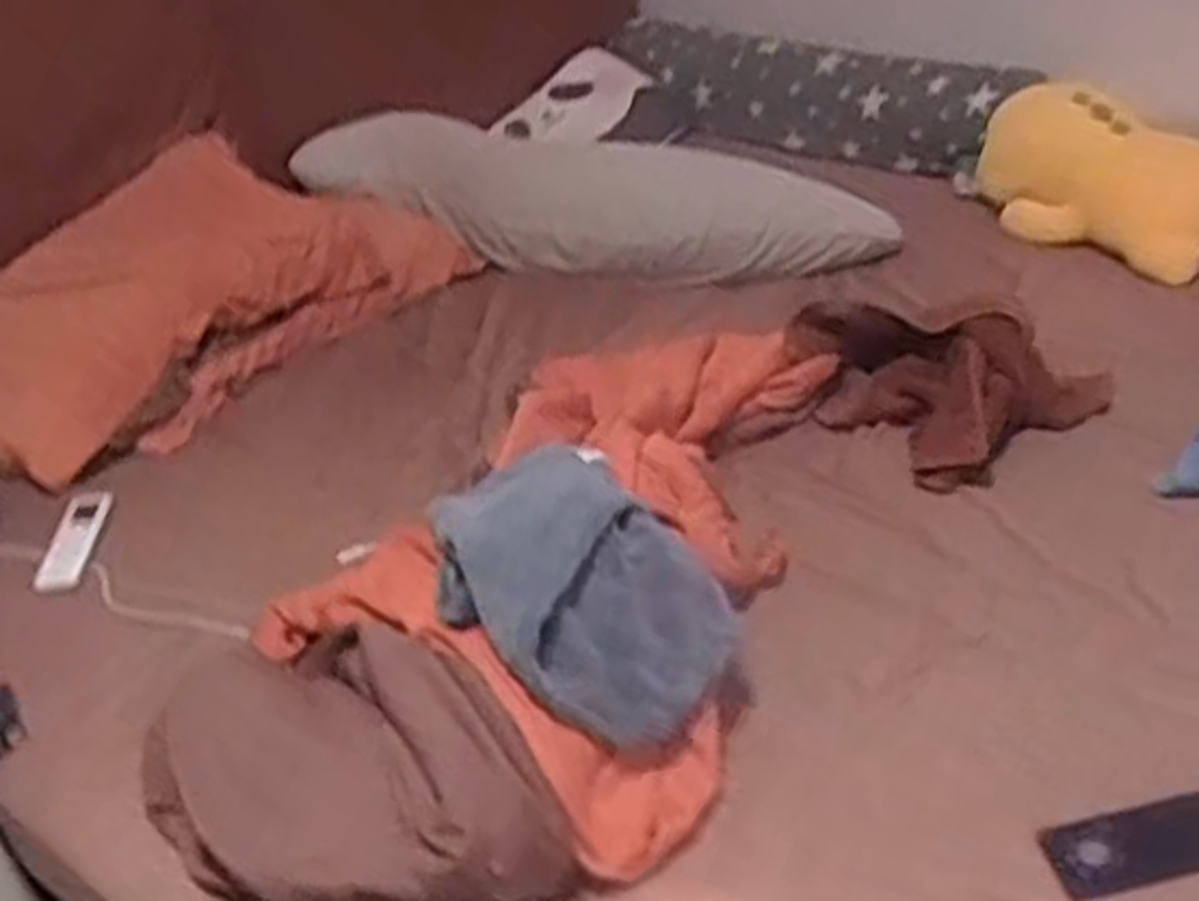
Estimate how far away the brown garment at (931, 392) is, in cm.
165.3
